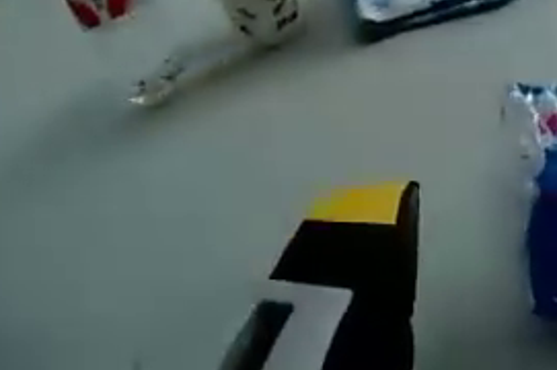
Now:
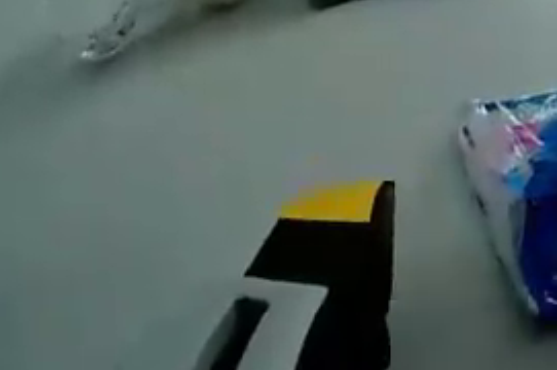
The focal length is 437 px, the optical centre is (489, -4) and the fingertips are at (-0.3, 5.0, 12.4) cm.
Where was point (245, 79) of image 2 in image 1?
[300, 116]
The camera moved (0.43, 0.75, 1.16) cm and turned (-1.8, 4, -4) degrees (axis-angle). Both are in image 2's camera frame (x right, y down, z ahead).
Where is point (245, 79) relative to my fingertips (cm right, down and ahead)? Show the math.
Same point in image 1: (300, 116)
Lens distortion: too large to triangulate
Depth: about 18.9 cm
Right of the camera: about -12.1 cm
Down from the camera: about 4.1 cm
Offset = (right, down, depth) - fingertips = (-12.1, 4.1, 18.9) - (-0.3, 5.0, 12.4) = (-11.8, -0.9, 6.5) cm
Would closing now pinch that exact spot? no
